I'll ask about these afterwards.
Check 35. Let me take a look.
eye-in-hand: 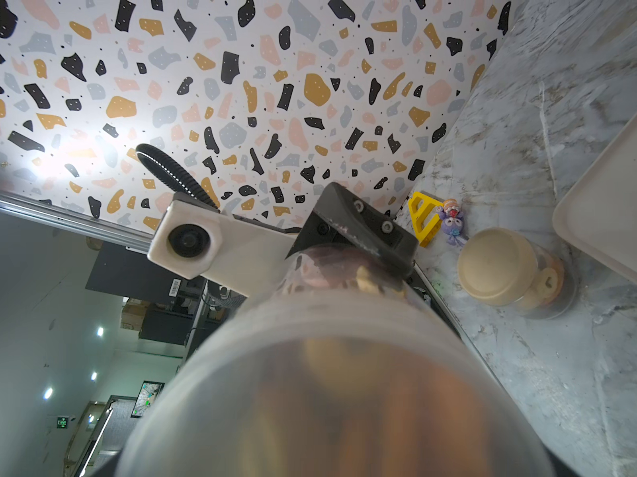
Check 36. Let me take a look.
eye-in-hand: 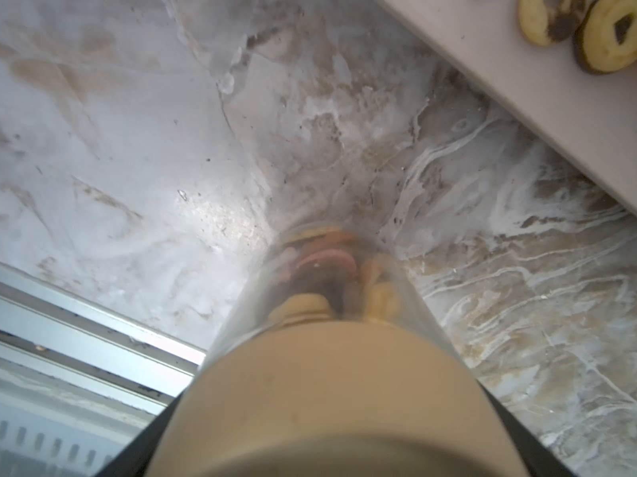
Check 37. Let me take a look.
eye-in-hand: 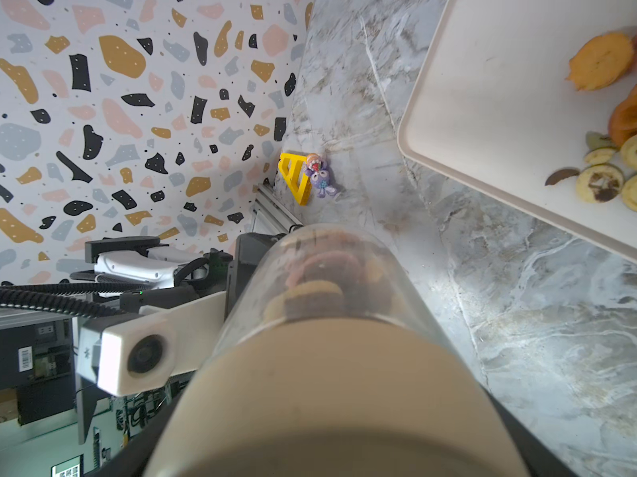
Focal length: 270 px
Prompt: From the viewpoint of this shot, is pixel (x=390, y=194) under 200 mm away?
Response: no

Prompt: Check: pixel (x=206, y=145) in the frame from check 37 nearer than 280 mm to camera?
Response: no

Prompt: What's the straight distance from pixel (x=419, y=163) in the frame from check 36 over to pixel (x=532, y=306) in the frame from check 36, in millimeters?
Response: 113 mm

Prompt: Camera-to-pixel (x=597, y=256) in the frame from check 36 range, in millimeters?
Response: 149 mm

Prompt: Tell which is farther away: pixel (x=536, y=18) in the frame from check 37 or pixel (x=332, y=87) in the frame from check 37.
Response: pixel (x=332, y=87) in the frame from check 37

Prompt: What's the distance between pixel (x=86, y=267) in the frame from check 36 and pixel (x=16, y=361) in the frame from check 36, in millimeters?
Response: 80 mm

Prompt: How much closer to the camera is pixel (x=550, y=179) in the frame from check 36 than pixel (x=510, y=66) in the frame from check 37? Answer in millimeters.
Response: 134 mm

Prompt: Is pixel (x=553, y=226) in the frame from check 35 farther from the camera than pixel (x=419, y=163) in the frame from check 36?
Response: yes

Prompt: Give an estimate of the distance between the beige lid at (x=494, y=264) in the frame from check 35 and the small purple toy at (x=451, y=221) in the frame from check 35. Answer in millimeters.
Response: 202 mm

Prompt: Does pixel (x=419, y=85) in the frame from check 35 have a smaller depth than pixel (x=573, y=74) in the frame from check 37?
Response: no

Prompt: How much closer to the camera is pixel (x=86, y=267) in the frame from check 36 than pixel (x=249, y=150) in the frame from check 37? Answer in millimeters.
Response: 529 mm

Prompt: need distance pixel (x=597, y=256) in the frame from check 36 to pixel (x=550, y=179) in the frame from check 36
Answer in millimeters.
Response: 58 mm

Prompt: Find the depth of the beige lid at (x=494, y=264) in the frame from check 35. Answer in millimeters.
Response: 284 mm

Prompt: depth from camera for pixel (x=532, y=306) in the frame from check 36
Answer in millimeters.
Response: 158 mm

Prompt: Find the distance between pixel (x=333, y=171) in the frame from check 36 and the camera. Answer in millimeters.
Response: 137 mm

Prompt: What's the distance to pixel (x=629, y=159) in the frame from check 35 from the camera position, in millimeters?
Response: 282 mm

